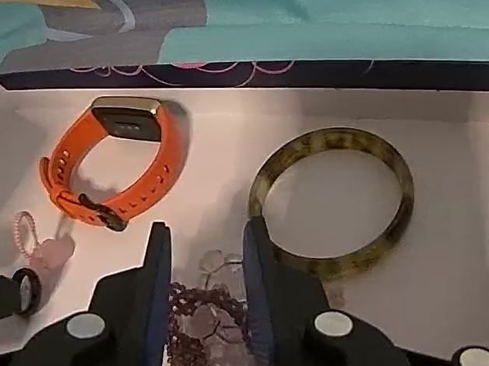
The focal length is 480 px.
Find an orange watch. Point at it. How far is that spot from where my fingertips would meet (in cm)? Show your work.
Where the fingertips would meet: at (206, 250), depth ≈ 12.9 cm
Orange watch: at (145, 119), depth ≈ 22.0 cm
Ahead = object depth − fingertip depth = 22.0 − 12.9 = 9.1 cm
Right of the fingertips ≈ -2.7 cm
Down from the fingertips ≈ -3.6 cm
Total distance = √(ahead² + right² + down²) = √(9.1² + (-2.7)² + (-3.6)²) = 10.2 cm
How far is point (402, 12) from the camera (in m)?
0.242
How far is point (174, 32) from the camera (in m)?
0.291
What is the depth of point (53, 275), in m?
0.198
